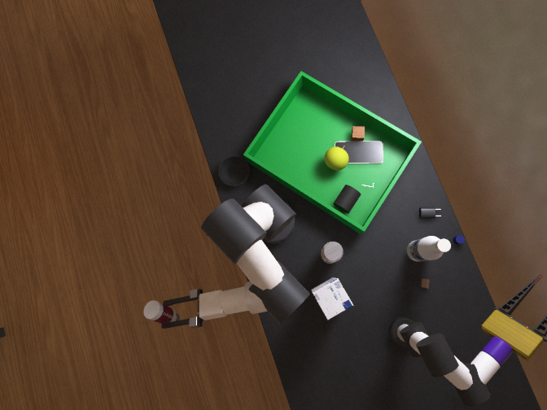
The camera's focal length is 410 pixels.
**Distance of the plug at (x=428, y=212) from the lens? Roughly is fine. Reply in plain English.**
The camera's distance to the plug at (x=428, y=212) comes out to 116 cm.

**Distance of the block at (x=357, y=133) from the lens? Roughly is fine. Reply in plain English.**
The camera's distance to the block at (x=357, y=133) comes out to 120 cm.

**Distance of the cylinder at (x=347, y=198) from the lens? Roughly is fine. Reply in plain English.**
The camera's distance to the cylinder at (x=347, y=198) comes out to 115 cm.

**Distance of the spot at (x=94, y=352) from the lens? Roughly is fine. Reply in plain English.**
The camera's distance to the spot at (x=94, y=352) comes out to 200 cm.

**Distance of the spot at (x=425, y=212) from the lens? Roughly is fine. Reply in plain English.**
The camera's distance to the spot at (x=425, y=212) comes out to 116 cm.

